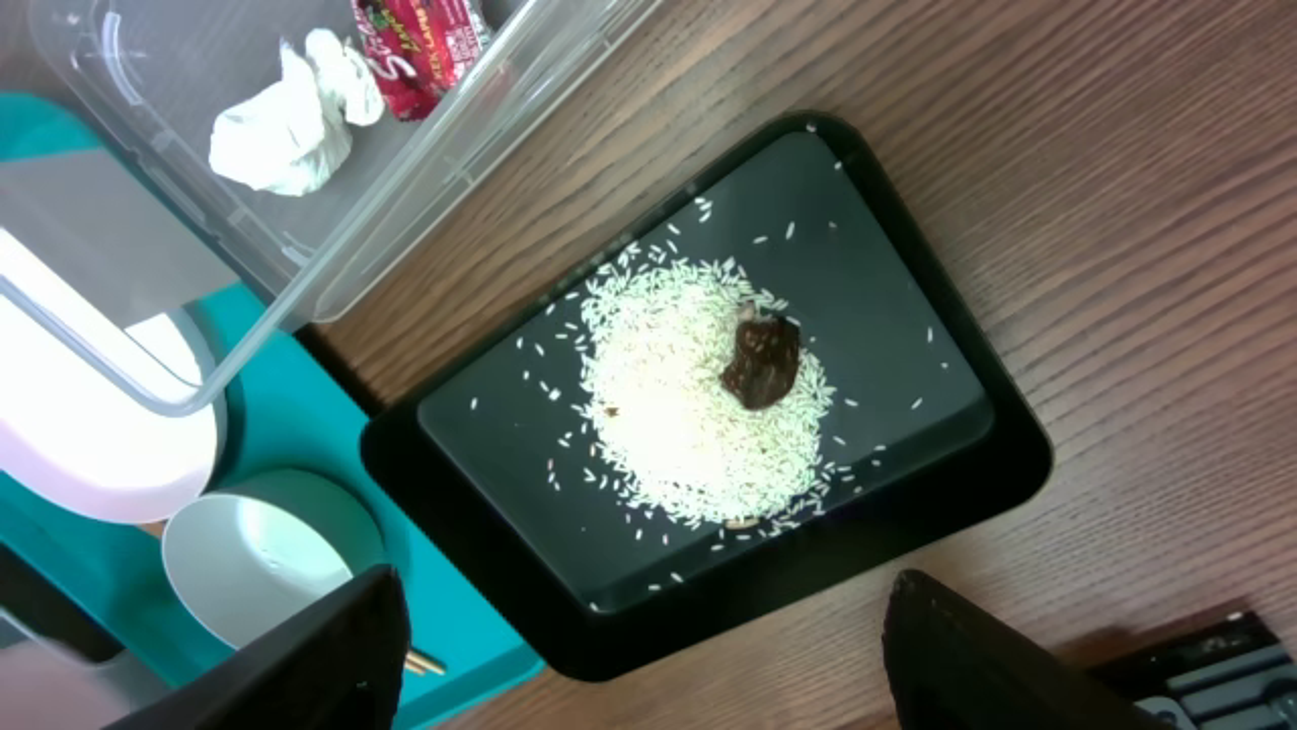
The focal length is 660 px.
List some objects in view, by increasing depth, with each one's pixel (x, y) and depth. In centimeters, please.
crumpled white tissue: [288, 138], 25.8 cm
red snack wrapper: [416, 51], 25.8 cm
dark brown lump: [763, 368], 28.4 cm
clear plastic container: [157, 76], 30.1 cm
white rice pile: [661, 414], 32.5 cm
black tray: [487, 457], 35.7 cm
teal tray: [284, 410], 36.8 cm
white cup: [246, 558], 40.2 cm

